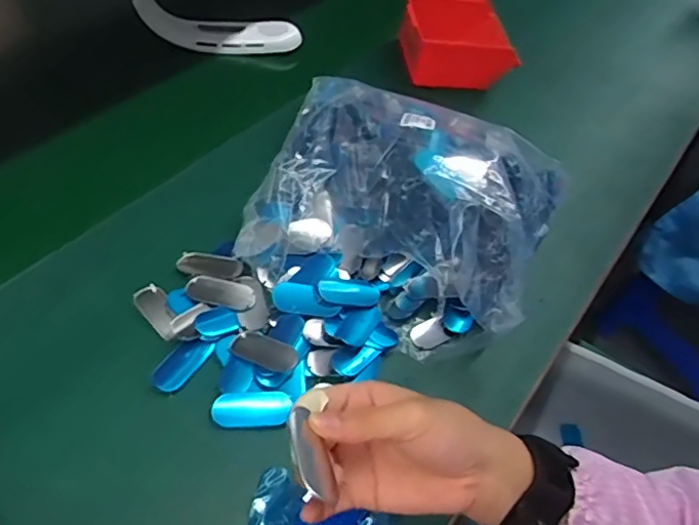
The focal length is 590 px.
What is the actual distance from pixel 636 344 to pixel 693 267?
259 mm

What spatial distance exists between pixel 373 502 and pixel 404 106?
391mm

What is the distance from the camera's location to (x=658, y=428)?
2.312ft

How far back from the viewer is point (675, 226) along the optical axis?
1058mm

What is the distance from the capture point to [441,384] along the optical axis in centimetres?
49.8

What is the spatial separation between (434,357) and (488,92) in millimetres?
387

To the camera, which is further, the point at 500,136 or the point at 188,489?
the point at 500,136

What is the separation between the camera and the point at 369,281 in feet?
1.743

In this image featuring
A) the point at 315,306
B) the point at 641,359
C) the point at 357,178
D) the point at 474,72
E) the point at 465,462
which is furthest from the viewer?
the point at 641,359

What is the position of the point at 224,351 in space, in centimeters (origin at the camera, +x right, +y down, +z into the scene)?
(-10.0, 7.1, 47.6)

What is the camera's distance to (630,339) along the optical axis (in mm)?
1281

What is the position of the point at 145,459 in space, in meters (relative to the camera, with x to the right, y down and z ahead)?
(-0.148, 0.142, 0.430)

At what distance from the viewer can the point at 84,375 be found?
43.5cm

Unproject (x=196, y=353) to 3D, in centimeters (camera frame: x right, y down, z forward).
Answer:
(-12.2, 7.2, 47.5)

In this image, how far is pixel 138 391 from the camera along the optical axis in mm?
442

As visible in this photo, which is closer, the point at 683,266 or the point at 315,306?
the point at 315,306

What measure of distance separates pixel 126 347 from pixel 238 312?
89 millimetres

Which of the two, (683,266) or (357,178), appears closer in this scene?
(357,178)

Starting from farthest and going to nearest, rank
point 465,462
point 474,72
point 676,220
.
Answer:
point 676,220 → point 474,72 → point 465,462

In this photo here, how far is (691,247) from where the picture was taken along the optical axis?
1.066 meters

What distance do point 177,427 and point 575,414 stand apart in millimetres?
532

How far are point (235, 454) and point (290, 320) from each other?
0.365 ft

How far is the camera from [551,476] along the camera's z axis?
358 mm
